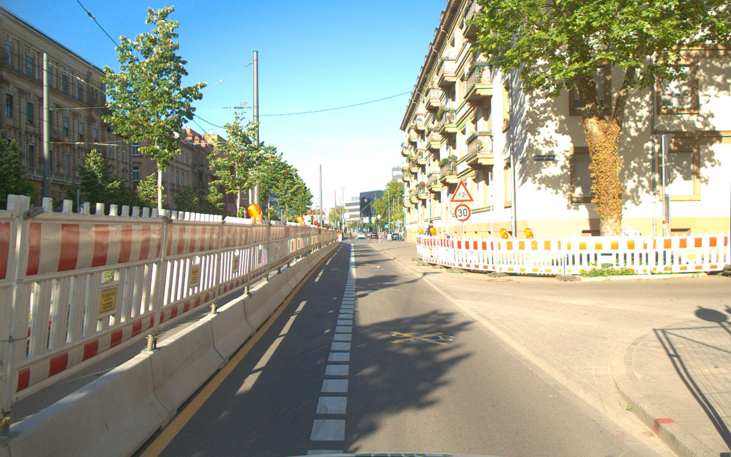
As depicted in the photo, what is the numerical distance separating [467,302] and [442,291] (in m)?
2.62

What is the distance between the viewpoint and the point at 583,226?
23557 mm

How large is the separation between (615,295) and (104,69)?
12.6 m

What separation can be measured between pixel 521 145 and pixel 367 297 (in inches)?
510

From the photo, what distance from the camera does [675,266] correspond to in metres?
16.4

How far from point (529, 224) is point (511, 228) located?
272 cm

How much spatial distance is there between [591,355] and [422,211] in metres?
56.3

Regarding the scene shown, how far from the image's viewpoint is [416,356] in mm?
7614

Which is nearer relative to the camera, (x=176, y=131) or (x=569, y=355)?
(x=569, y=355)

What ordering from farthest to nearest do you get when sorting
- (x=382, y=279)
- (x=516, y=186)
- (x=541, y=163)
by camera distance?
(x=516, y=186) > (x=541, y=163) > (x=382, y=279)

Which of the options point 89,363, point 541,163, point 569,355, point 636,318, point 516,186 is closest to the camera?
point 89,363

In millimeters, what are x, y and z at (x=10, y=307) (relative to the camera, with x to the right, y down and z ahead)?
(-1646, 361, 2801)

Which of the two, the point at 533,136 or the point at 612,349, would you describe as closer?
the point at 612,349

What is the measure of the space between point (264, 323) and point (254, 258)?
3.24 feet

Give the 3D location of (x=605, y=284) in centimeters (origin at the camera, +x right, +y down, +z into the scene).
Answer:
(598, 146, 1572)

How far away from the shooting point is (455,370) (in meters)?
6.84

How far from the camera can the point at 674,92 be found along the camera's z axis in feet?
78.4

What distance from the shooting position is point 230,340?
7536 millimetres

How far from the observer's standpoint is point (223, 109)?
29.8m

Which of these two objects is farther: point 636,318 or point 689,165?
point 689,165

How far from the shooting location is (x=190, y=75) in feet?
50.9

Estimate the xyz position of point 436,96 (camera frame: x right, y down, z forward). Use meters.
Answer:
(5.09, -9.56, 48.08)

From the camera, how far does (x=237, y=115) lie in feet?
82.3
